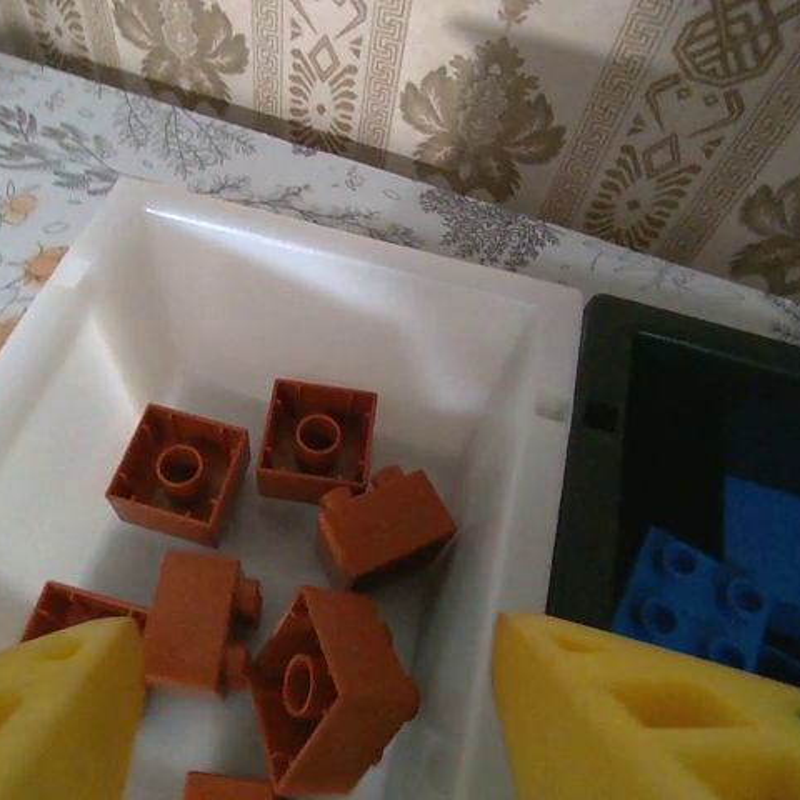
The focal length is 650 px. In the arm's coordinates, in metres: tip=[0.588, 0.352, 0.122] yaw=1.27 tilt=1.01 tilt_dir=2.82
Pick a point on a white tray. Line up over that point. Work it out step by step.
White tray: at (189, 300)
Where the gripper would land: (309, 699)
Error right in the image ≈ -0.034 m
Error up in the image ≈ 0.110 m
Image right, in the arm's axes = (cos(yaw), sin(yaw)) = (cos(1.27), sin(1.27)) = (0.296, 0.955)
Image up, in the arm's axes = (-sin(yaw), cos(yaw)) = (-0.955, 0.296)
Move = error right × image right + error up × image up = -0.034 × (0.296, 0.955) + 0.110 × (-0.955, 0.296) = (-0.115, 0.000) m
Goal = tip + move = (0.588, 0.352) + (-0.115, 0.000) = (0.473, 0.352) m
Length of the move = √((-0.115)² + 0.000²) = 0.115 m
Lined up before moving (within 0.02 m)? 0.115 ≥ 0.02, so no
